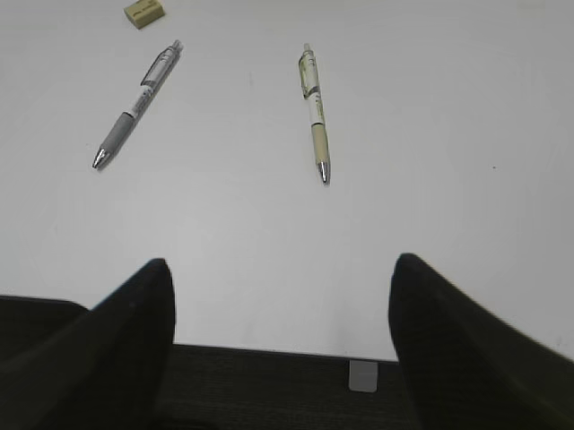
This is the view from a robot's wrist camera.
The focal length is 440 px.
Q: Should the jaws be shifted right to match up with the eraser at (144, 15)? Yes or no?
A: no
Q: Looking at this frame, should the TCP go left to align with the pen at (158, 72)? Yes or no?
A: yes
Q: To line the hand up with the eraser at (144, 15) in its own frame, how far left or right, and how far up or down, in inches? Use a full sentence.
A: In the gripper's frame, pointing the fingers straight at the eraser at (144, 15) calls for a shift of 5.0 in to the left and 2.2 in up.
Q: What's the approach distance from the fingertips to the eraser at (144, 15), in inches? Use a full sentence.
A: In the gripper's forward direction, the gap from the tips to the eraser at (144, 15) measures 14.2 in.
